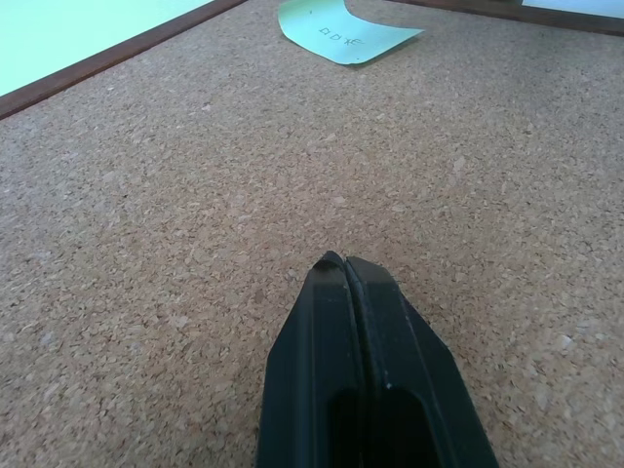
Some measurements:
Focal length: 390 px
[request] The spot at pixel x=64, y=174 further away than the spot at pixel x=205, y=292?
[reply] Yep.
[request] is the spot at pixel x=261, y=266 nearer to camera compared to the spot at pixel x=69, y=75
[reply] Yep.
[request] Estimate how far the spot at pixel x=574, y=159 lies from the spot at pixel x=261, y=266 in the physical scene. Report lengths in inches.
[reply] 5
